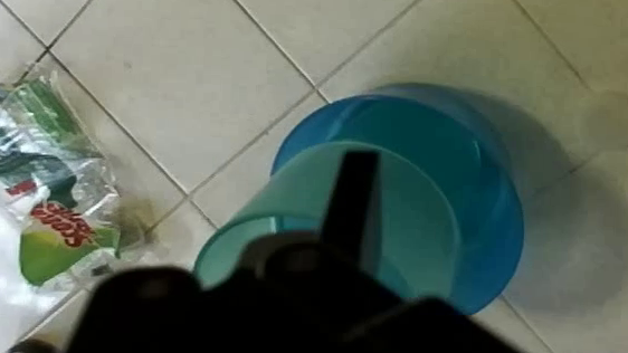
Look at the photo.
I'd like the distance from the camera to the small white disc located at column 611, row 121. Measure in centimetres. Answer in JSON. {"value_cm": 36.0}
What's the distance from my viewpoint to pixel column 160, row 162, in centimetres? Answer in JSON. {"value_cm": 47.1}
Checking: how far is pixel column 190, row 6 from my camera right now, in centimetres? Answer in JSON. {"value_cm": 41.7}
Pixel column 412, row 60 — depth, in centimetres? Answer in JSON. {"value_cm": 38.6}
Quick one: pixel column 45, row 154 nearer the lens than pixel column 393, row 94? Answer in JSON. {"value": false}
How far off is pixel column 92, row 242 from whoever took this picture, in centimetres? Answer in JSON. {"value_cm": 49.8}
